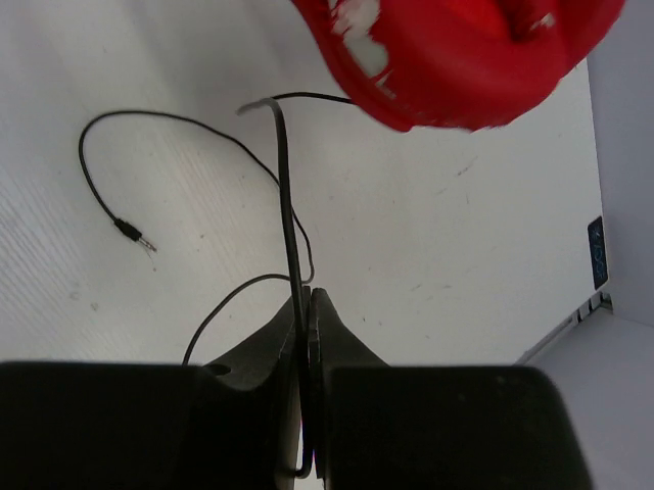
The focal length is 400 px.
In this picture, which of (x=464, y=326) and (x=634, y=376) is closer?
(x=464, y=326)

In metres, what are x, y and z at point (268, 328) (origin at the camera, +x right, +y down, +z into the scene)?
(-0.015, 0.019, 0.100)

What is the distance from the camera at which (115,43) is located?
0.871ft

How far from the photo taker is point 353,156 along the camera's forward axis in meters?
0.362

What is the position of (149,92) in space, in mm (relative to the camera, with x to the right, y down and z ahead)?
(-125, -112, 280)

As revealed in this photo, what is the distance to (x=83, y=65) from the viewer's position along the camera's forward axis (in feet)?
0.852

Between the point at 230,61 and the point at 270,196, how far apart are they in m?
0.106

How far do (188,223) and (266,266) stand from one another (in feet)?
0.243

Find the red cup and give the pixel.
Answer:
[460, 60]

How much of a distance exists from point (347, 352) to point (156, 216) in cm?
25.4

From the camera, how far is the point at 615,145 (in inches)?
19.90

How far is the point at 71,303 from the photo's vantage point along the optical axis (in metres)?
0.281

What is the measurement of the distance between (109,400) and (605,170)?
643 mm

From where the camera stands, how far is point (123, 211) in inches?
11.28

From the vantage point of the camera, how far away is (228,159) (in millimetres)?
313

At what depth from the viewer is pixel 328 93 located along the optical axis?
0.340m

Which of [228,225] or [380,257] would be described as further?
[380,257]

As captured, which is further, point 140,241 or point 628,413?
point 628,413

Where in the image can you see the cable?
(286, 184)
